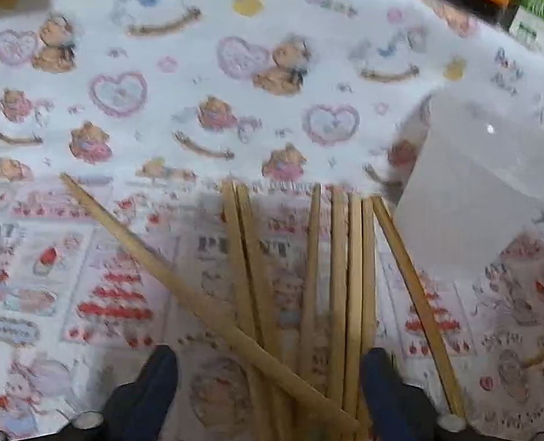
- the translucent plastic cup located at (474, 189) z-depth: 16 cm.
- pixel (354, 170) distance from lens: 25 cm.
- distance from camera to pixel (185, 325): 16 cm.
